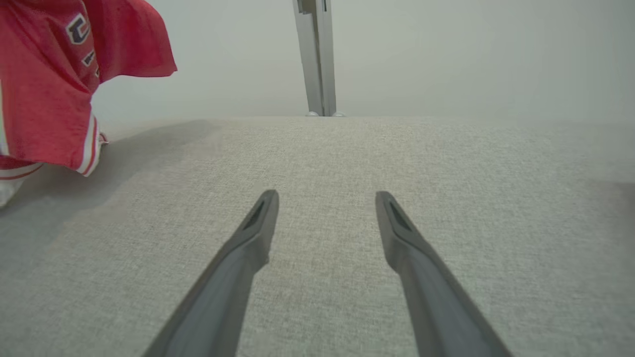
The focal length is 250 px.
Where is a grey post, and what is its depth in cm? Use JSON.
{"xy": [315, 54], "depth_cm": 57.0}
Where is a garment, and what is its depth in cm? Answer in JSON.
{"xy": [44, 89], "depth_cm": 19.8}
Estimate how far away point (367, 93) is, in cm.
60.0
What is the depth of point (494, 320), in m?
0.126
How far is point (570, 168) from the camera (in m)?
0.212
